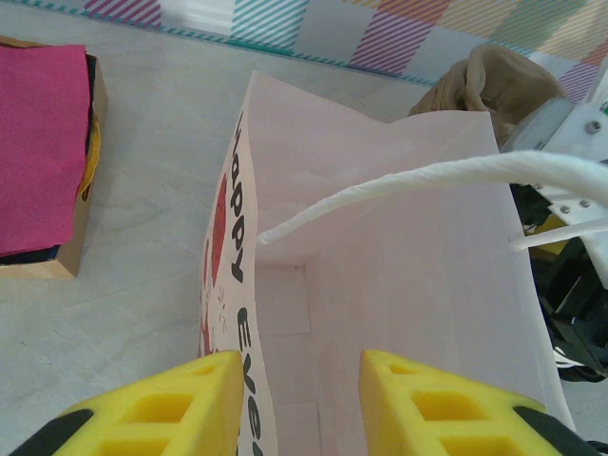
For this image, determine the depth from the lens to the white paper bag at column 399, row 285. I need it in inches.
Approx. 8.9 inches.
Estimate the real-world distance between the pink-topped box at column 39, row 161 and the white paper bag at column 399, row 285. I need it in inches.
Approx. 12.0 inches.
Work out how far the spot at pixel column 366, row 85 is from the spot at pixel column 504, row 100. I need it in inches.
Approx. 7.9 inches.
